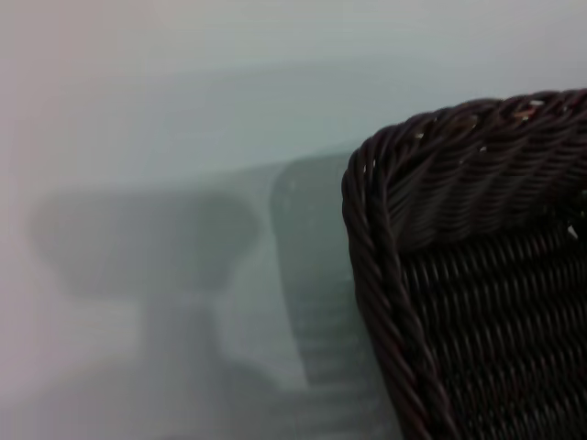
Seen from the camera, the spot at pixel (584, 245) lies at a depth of 35 centimeters.
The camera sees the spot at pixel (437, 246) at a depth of 34 centimeters.
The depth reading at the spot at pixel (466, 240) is 34 centimeters.
